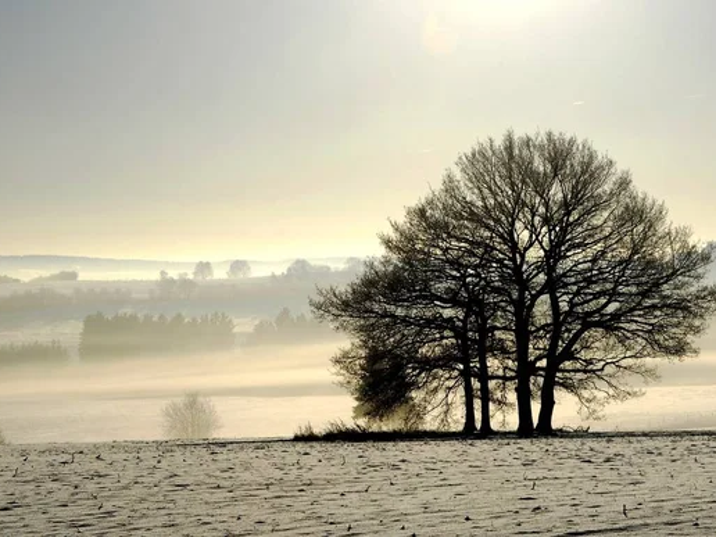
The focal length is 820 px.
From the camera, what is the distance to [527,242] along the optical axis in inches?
1368

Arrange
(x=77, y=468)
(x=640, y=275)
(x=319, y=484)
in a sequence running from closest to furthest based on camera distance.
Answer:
1. (x=319, y=484)
2. (x=77, y=468)
3. (x=640, y=275)

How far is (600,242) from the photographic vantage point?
3437 centimetres

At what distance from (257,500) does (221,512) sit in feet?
3.99

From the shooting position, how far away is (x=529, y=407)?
114ft

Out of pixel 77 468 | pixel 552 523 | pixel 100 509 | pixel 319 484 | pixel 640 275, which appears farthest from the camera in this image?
pixel 640 275

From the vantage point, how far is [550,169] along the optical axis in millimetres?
34288

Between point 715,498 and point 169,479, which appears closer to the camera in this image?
point 715,498

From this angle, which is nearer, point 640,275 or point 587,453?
point 587,453

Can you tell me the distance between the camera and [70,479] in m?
17.2

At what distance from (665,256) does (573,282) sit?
383 centimetres

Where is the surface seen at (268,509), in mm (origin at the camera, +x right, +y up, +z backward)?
(-1444, -3897, -13238)

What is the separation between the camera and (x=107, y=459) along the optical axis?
21.4 m

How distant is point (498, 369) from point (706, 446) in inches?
582

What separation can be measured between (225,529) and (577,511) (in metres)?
5.18

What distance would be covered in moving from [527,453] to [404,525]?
34.4ft

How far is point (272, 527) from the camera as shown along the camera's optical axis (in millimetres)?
11717

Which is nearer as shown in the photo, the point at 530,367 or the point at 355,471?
the point at 355,471

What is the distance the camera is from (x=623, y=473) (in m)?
16.6

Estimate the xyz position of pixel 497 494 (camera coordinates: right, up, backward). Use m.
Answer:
(2.38, -3.86, -14.04)

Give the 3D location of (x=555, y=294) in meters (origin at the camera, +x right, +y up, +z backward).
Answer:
(8.40, -1.12, -34.95)

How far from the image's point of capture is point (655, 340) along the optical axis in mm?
33886

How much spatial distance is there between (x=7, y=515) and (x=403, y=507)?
6.28 m
